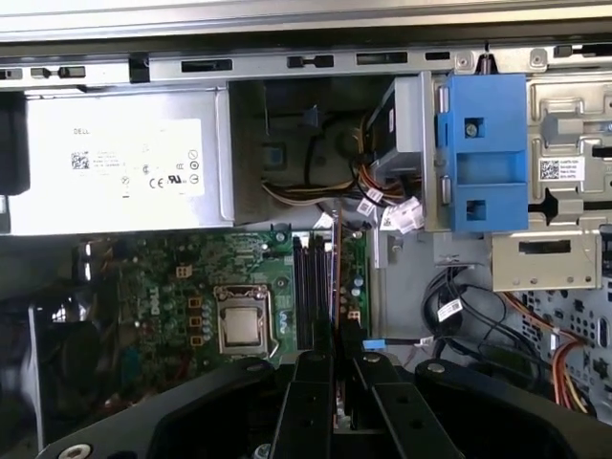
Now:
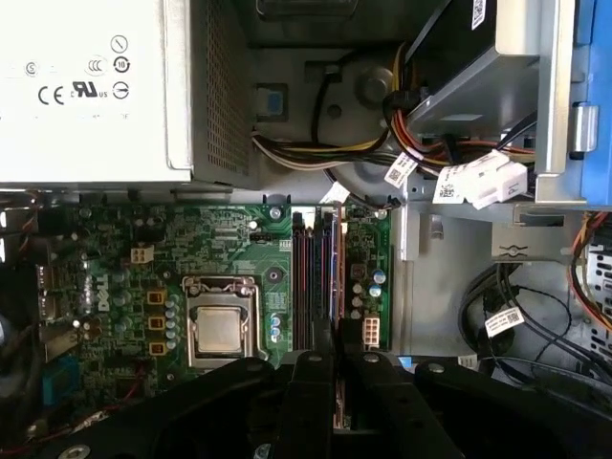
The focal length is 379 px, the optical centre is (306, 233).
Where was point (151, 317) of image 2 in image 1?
[191, 317]
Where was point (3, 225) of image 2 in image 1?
[88, 253]
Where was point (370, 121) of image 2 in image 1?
[347, 167]
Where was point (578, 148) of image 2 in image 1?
[444, 201]
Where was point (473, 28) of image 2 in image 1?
[390, 131]
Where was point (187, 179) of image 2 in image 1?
[231, 225]
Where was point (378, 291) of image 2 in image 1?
[357, 291]
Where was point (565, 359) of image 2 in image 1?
[506, 339]
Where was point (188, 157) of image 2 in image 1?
[232, 213]
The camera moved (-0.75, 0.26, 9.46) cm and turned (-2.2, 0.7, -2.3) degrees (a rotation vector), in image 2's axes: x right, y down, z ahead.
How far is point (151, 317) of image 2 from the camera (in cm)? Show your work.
Same point in image 1: (191, 317)
Lens distortion: small
Corrected for the turn = (191, 317) rotated by (2.2, -0.7, 2.3) degrees = (184, 297)
Shift in x = 184 - 151 = 33 px
Pixels from centre = 184 - 306 = -122 px
Depth = (focal length * move right - pixels from centre * move ahead) / shift = (379 * (-0.75) - (-122) * 9.46) / 33 = (-284.25 - (-1154.12)) / 33 = 869.87 / 33 = 26.4 cm
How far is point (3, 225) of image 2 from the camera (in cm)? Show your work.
Same point in image 1: (88, 253)
Lens distortion: small
Corrected for the turn = (88, 253) rotated by (2.2, -0.7, 2.3) degrees = (82, 230)
Shift in x = 82 - 3 = 79 px
Pixels from centre = 82 - 306 = -224 px
Depth = (focal length * move right - pixels from centre * move ahead) / shift = (379 * (-0.75) - (-224) * 9.46) / 79 = (-284.25 - (-2119.04)) / 79 = 1834.79 / 79 = 23.2 cm
